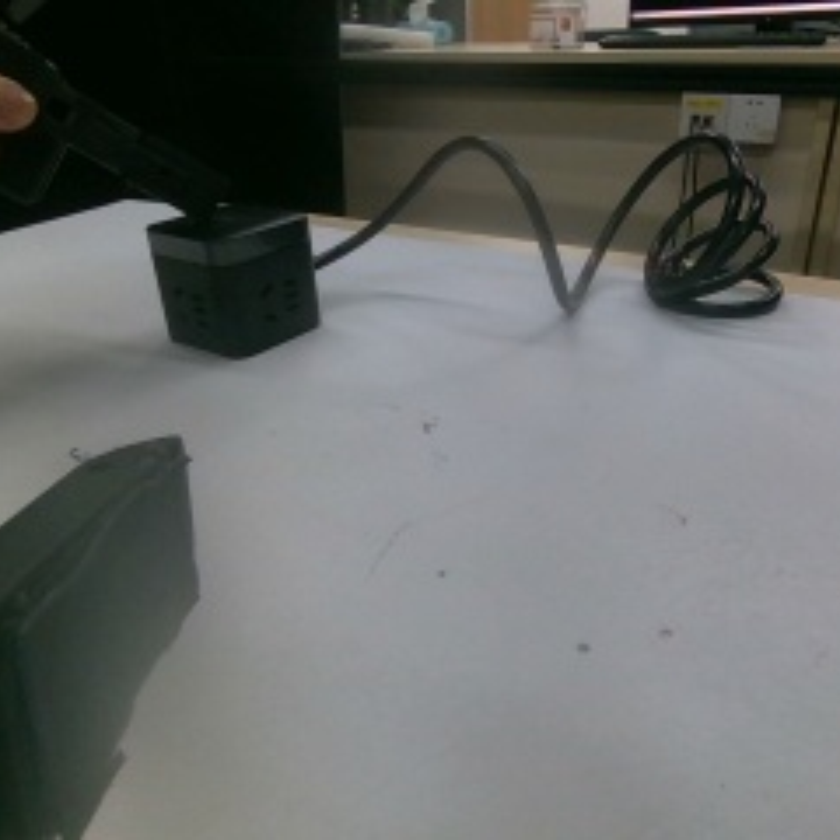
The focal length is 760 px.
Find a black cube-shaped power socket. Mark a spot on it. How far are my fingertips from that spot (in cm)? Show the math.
Where the fingertips would meet: pixel (516, 478), depth ≈ 11.2 cm
Black cube-shaped power socket: pixel (232, 257), depth ≈ 33.4 cm
Ahead = object depth − fingertip depth = 33.4 − 11.2 = 22.2 cm
Right of the fingertips ≈ -10.7 cm
Down from the fingertips ≈ -8.1 cm
Straight-line distance = √(ahead² + right² + down²) = √(22.2² + (-10.7)² + (-8.1)²) = 25.9 cm
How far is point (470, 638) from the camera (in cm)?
19.2
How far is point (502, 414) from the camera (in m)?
0.297
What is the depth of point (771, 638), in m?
0.189
